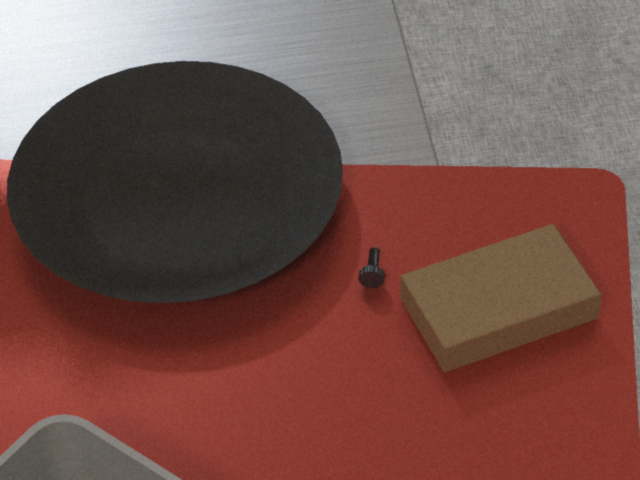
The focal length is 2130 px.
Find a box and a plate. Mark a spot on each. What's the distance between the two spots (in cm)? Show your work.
Box: at (499, 297), depth ≈ 113.2 cm
Plate: at (174, 181), depth ≈ 122.2 cm
Difference across the image ≈ 19.0 cm
Depth difference = 122.2 − 113.2 = 9.0 cm
Total distance = √(difference across the image² + depth difference²) = √(19.0² + 9.0²) = 21.0 cm
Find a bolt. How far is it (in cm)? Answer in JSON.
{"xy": [372, 271], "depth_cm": 115.7}
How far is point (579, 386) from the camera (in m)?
1.116
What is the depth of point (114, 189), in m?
1.219
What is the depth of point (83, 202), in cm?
121.3
